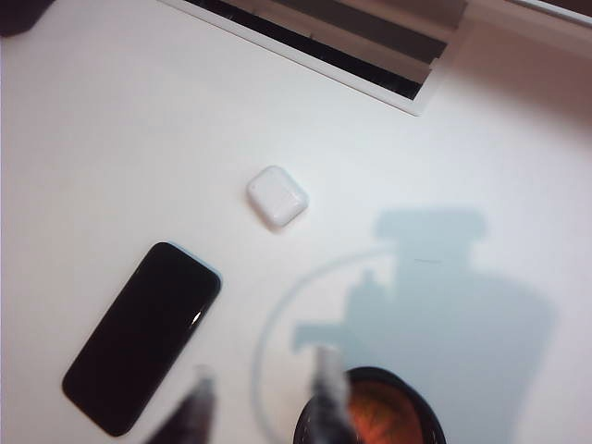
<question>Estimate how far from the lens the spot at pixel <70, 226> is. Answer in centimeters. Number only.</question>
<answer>44.5</answer>
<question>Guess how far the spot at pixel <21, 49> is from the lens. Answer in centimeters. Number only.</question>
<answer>53.2</answer>
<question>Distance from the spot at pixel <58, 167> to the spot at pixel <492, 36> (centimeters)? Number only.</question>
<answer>48.0</answer>
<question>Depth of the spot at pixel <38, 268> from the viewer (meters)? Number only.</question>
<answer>0.437</answer>
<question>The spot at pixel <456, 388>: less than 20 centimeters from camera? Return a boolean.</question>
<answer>false</answer>
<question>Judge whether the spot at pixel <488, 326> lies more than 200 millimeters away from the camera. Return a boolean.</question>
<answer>true</answer>
